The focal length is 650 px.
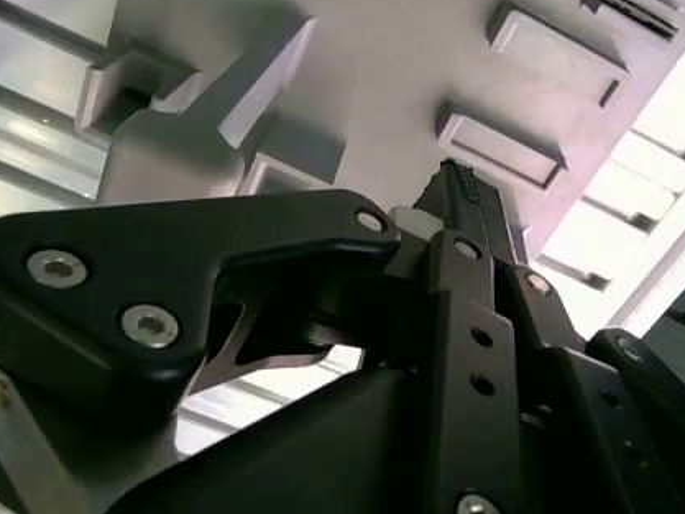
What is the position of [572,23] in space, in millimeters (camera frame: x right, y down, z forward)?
(93, -94, 252)

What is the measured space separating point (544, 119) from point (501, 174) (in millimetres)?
31

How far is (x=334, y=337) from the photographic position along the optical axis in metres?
0.115

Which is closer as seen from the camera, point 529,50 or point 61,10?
point 529,50

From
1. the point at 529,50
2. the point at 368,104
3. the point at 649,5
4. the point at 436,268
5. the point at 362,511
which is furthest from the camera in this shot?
the point at 368,104

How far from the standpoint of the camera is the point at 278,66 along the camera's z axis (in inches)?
9.25

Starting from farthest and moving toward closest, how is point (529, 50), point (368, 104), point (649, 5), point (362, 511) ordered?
1. point (368, 104)
2. point (529, 50)
3. point (649, 5)
4. point (362, 511)

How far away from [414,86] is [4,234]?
0.718ft

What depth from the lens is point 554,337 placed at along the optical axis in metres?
0.110

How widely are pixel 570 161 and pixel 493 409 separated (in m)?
0.229

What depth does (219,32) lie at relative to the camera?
0.277 metres

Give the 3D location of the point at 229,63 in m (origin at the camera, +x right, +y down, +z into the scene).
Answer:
(-0.048, -0.083, 0.283)

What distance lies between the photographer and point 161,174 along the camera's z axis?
0.511 ft

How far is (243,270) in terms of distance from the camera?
0.096 meters

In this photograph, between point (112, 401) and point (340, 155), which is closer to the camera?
point (112, 401)

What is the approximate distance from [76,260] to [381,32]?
21.1 cm

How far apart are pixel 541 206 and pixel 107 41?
205 millimetres

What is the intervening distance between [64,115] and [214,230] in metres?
0.252

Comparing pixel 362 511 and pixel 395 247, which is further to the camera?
pixel 395 247

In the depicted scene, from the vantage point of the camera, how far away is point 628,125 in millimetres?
273

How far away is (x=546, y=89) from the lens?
0.269m

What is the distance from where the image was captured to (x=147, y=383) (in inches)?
2.91

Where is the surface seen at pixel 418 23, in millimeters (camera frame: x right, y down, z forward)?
(31, -95, 262)
